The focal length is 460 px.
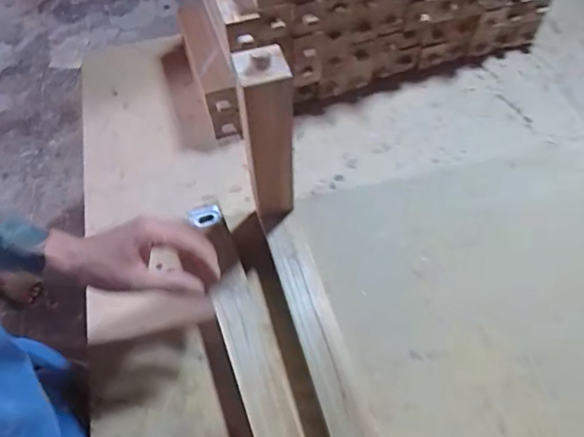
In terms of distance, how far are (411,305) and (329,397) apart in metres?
0.164

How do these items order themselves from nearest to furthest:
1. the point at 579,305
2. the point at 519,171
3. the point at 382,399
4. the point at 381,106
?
the point at 382,399 → the point at 579,305 → the point at 519,171 → the point at 381,106

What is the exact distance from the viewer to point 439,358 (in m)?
0.538

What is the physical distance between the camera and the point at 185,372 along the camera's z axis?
1.729 feet

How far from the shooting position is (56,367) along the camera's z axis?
0.557m

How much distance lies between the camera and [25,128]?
189.1 cm

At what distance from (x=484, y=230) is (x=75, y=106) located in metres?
2.058

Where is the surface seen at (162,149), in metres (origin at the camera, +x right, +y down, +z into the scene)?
(-0.198, -0.106, 0.701)

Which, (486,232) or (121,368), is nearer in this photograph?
(121,368)

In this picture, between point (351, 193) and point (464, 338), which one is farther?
point (351, 193)

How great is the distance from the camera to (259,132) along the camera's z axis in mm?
449

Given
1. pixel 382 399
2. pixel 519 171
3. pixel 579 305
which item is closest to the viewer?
pixel 382 399

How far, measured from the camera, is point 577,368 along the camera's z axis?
1.710ft

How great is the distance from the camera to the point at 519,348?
0.537 metres

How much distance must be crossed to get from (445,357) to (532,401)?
100 millimetres

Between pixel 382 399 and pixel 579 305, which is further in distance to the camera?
pixel 579 305

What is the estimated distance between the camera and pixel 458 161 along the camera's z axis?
26.68 inches

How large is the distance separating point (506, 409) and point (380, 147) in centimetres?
38.3

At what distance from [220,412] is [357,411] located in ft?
0.490

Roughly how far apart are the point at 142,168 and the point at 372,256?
35.8cm

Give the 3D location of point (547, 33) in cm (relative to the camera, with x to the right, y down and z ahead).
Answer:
(43.3, -31.4, 77.7)

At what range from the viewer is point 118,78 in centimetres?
80.0

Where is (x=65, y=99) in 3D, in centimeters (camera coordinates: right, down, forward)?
(-105.1, -55.0, 212.2)
